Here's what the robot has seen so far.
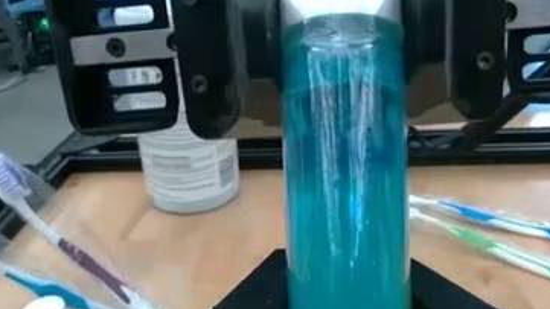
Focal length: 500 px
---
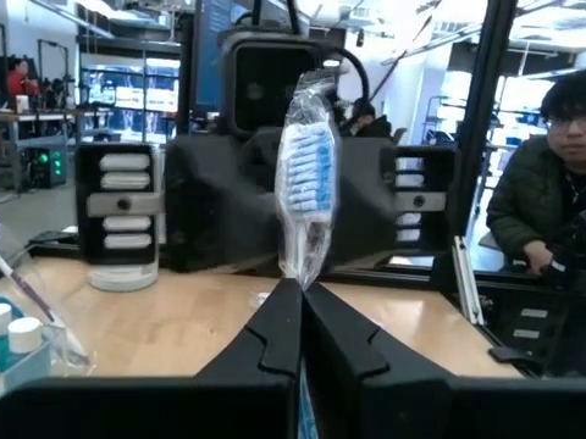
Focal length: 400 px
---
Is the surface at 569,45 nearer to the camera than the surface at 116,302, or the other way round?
the surface at 116,302

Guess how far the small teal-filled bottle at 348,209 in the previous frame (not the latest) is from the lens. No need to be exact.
7 centimeters

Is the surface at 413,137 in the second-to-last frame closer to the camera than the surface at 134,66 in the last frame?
yes

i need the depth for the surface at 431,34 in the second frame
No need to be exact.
467 centimeters

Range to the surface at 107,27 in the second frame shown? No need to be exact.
455 centimeters

